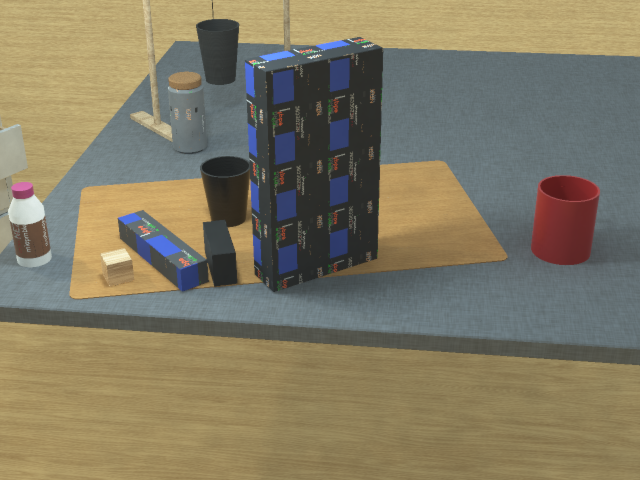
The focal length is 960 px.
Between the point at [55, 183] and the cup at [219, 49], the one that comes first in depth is the cup at [219, 49].
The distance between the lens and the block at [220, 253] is 1.35 m.
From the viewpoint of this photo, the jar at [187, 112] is 1.73 m away.
